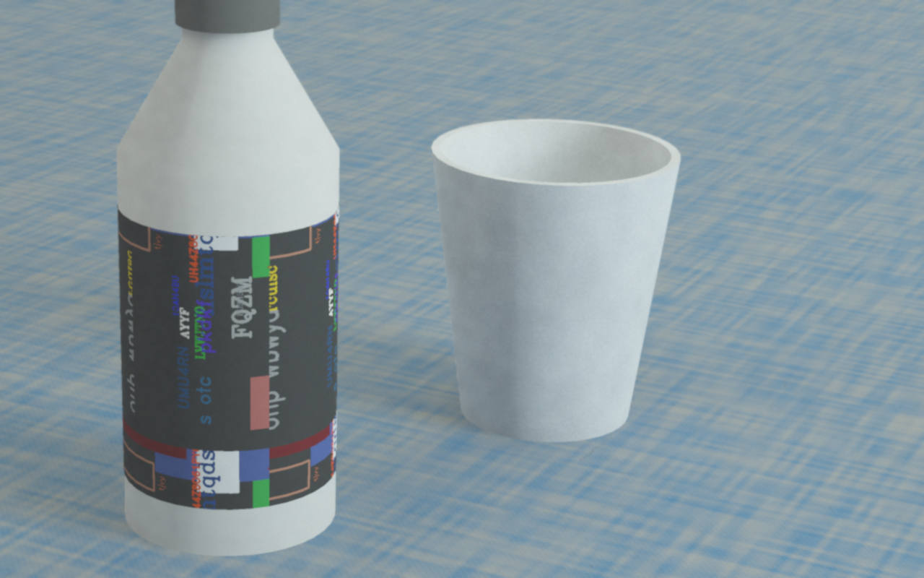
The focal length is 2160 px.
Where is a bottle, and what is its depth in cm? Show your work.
Pixel: (228, 294)
Opposite edges: (119, 278), (338, 278)
Span in pixels = 338 - 119 = 219 px
Physical span ≈ 6.4 cm
Depth = focal length · physical span / span in pixels = 2160 · 6.4 / 219 = 63.1 cm
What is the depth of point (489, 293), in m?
0.711
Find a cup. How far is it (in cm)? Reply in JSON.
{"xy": [551, 269], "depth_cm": 70.0}
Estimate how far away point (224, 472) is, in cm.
63.1
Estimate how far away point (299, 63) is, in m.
1.244
